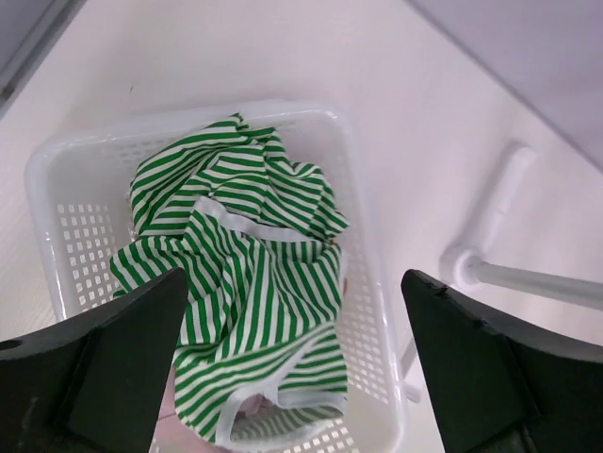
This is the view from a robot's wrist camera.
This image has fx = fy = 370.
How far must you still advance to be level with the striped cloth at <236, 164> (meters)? 0.148 meters
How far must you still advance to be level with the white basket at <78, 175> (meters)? 0.138 meters
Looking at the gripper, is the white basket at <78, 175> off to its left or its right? Left
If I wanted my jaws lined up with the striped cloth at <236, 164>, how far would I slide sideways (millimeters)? 53 millimeters left
